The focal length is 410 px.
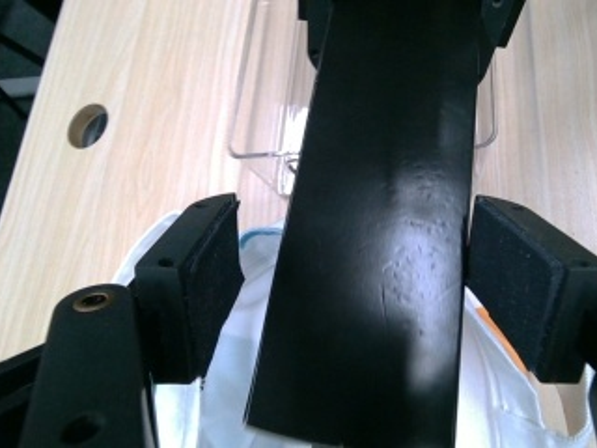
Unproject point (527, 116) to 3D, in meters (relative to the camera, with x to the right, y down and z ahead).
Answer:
(0.160, -0.075, 0.272)

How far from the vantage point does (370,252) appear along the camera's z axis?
4.21 inches

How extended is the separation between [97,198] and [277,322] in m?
0.337

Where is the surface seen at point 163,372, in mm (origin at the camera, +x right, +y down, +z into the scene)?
(-25, 28, 78)

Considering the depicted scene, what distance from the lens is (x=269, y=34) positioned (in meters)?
0.371

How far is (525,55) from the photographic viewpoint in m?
0.284

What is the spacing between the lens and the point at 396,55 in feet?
0.399

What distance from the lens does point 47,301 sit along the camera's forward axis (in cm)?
37.2

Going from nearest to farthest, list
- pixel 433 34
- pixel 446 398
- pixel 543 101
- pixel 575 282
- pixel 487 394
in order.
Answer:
pixel 575 282, pixel 446 398, pixel 433 34, pixel 487 394, pixel 543 101

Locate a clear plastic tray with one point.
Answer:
(269, 92)

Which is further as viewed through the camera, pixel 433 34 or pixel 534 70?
pixel 534 70

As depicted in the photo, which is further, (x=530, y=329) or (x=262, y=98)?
(x=262, y=98)

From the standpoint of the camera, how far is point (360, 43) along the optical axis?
0.118 meters

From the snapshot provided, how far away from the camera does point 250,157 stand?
0.807ft

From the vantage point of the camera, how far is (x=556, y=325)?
6.9cm

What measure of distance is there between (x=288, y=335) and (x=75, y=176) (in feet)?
1.230

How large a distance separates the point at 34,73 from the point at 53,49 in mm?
1298

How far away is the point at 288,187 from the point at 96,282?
0.617 feet
